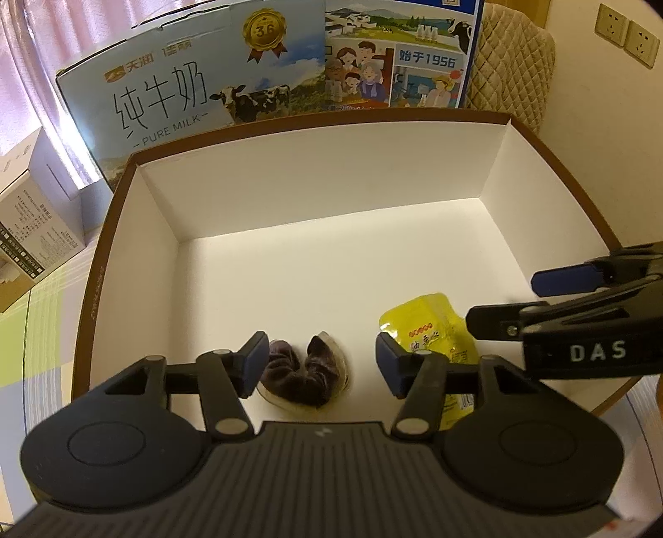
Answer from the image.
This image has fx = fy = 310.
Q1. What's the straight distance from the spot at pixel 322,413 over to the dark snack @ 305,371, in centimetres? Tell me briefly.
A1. About 4.3 centimeters apart.

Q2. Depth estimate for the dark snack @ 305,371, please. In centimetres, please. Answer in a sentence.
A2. The camera is 18.9 centimeters from the dark snack @ 305,371.

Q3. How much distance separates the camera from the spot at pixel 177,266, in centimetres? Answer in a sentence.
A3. The depth is 26.9 centimeters.

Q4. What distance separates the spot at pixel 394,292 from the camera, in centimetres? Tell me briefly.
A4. Roughly 25.7 centimeters from the viewpoint.

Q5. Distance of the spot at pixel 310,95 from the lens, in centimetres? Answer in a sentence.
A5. It's 32.3 centimeters away.

